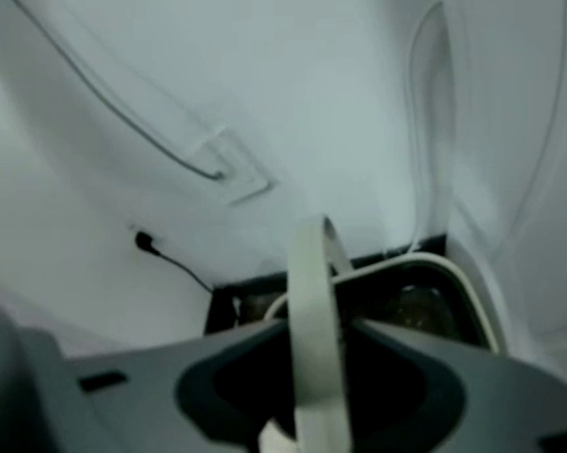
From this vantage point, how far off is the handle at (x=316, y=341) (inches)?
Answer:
About 3.3in
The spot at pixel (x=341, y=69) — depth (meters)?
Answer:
About 0.137m
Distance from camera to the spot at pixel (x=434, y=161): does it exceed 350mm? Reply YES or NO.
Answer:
NO
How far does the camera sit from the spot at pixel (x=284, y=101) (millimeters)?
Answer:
About 168mm
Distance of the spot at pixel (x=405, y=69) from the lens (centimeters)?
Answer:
About 12.3cm
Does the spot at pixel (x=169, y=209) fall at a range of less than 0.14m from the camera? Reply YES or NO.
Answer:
NO
